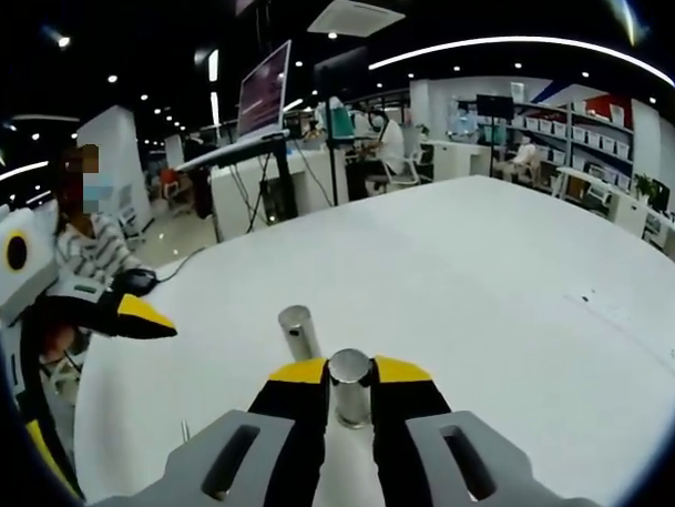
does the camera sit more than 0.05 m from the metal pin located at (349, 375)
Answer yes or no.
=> Yes.
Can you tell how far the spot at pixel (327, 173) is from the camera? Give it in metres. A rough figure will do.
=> 1.90 m.
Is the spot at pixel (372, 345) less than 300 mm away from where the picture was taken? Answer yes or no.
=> Yes.
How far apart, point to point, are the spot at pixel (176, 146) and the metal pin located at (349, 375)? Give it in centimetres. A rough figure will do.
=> 570 cm.
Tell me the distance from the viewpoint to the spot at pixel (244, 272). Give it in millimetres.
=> 305 mm.
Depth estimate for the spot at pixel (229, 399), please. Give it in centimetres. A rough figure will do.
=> 14 cm.
